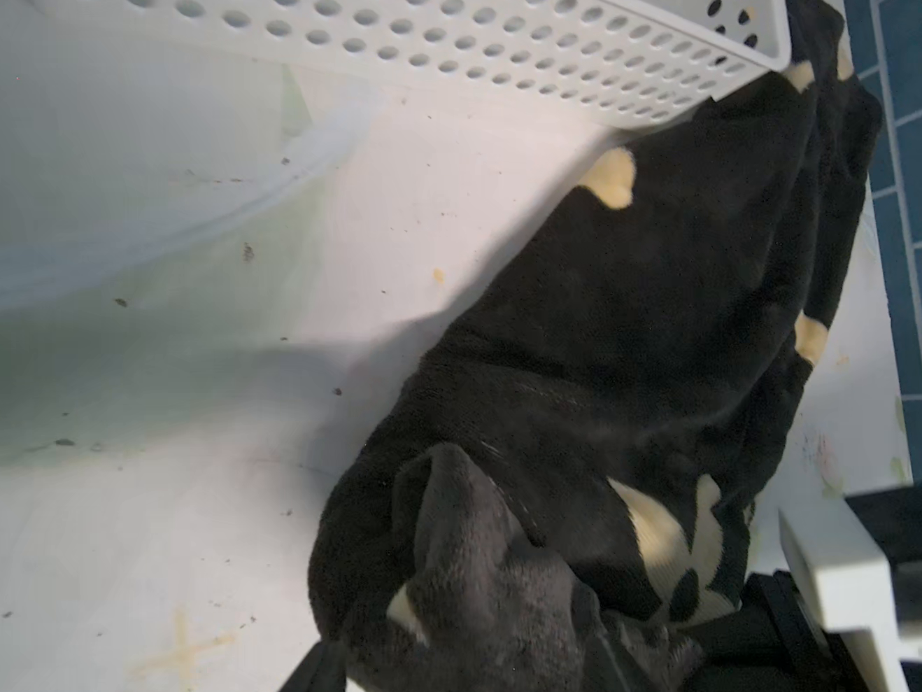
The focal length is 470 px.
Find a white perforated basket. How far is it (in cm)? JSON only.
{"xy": [441, 8], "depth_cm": 17.4}
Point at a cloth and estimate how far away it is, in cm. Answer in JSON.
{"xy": [567, 463], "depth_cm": 21.0}
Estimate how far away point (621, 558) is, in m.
0.219
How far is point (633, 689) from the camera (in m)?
0.076
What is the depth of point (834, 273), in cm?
37.4
